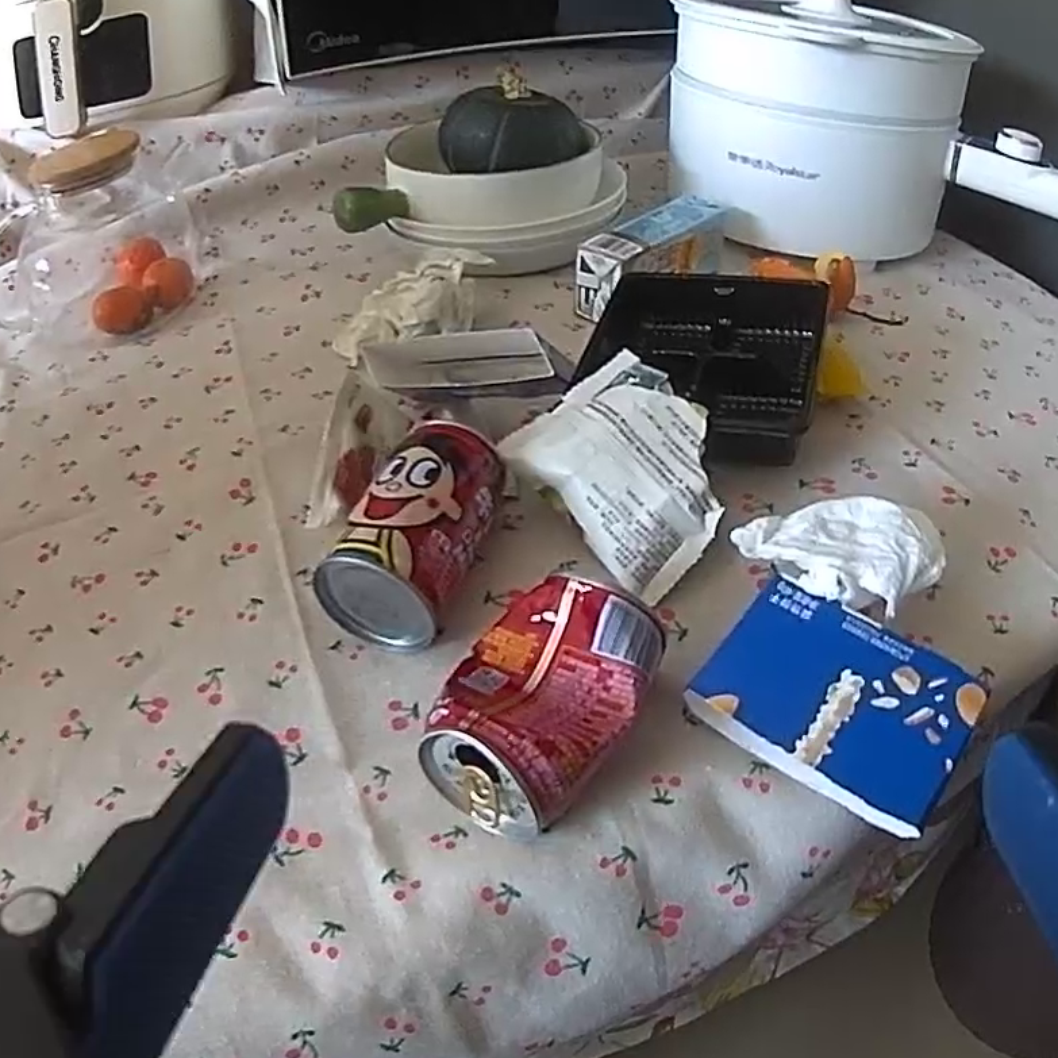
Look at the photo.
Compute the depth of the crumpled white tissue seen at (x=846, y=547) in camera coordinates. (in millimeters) roughly 297 millimeters
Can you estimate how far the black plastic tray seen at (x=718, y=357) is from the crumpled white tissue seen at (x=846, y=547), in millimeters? roughly 135 millimeters
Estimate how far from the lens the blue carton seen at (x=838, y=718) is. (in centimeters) roughly 26.0 centimeters
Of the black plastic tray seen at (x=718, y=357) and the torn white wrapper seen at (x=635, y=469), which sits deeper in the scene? the black plastic tray
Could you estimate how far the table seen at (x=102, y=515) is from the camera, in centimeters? roughly 35.3 centimeters
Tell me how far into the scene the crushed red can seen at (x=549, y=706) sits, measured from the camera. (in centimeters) roughly 26.1 centimeters
